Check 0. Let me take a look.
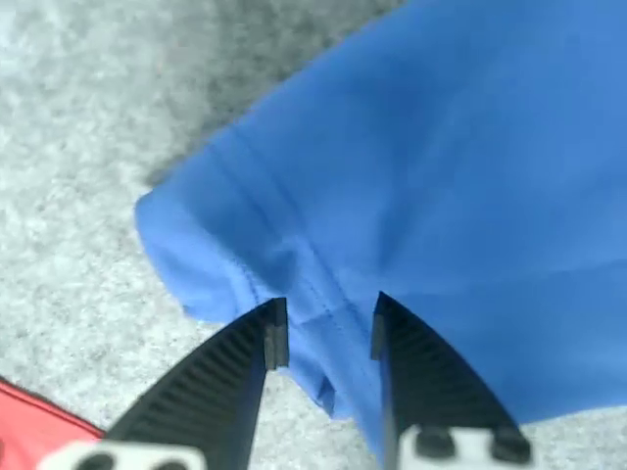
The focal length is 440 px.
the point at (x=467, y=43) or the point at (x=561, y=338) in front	The point at (x=467, y=43).
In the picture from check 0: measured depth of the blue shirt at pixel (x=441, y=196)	13.5 centimeters.
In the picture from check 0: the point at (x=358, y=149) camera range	12.7 centimeters.
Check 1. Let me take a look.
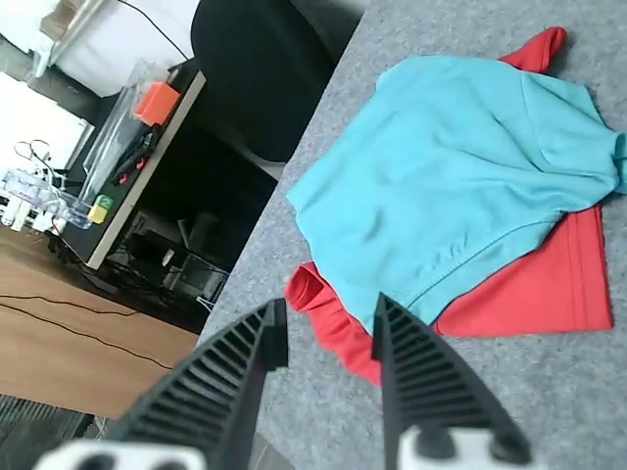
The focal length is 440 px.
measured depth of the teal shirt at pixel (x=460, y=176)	34.9 centimeters.
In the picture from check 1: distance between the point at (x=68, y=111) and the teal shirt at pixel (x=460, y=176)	164.5 centimeters.
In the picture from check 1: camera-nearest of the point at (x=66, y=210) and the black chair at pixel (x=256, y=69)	The black chair at pixel (x=256, y=69).
